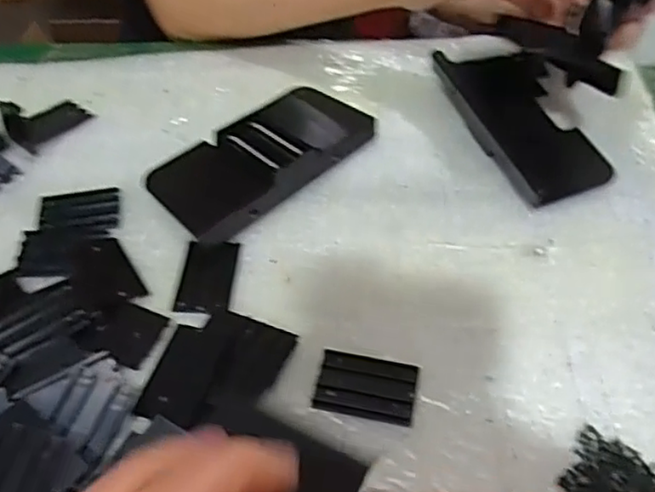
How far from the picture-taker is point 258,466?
17.4 centimetres

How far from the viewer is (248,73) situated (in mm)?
564

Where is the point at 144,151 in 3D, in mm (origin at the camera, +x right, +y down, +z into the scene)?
(-134, -69, 481)

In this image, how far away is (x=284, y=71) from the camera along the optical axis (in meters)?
0.571

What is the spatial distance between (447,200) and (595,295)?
0.115 m

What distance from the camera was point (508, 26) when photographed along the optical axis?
0.488 meters

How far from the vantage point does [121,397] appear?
34.5 cm

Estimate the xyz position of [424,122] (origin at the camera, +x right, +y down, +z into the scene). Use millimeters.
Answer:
(74, -94, 501)

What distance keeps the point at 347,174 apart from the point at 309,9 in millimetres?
144

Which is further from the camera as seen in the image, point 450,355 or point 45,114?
point 45,114

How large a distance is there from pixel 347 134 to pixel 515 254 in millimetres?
142

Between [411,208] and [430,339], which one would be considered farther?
[411,208]

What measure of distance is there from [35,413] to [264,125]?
0.238 metres

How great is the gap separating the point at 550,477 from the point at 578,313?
0.104 meters

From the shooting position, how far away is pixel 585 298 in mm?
396

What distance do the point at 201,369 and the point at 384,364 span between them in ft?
0.333

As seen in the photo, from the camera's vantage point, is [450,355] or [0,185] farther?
[0,185]

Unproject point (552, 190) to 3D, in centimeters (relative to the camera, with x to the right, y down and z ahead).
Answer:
(15.4, -3.8, 45.1)

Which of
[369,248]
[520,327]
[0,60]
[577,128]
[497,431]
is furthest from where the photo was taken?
[0,60]

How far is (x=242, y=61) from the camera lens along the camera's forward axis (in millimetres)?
578

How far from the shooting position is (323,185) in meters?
0.459

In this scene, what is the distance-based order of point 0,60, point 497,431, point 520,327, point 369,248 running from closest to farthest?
1. point 497,431
2. point 520,327
3. point 369,248
4. point 0,60

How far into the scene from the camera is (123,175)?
0.464m
